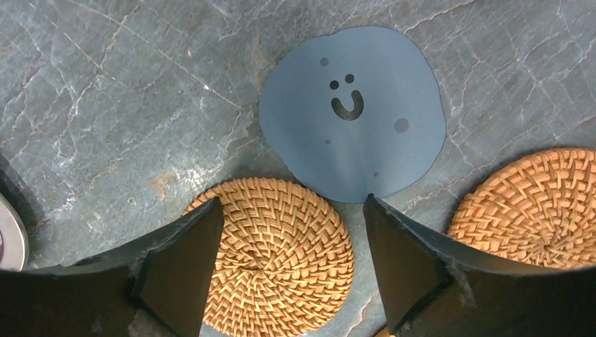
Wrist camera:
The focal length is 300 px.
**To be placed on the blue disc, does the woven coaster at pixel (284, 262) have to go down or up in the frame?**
Up

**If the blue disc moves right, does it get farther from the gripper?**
Yes

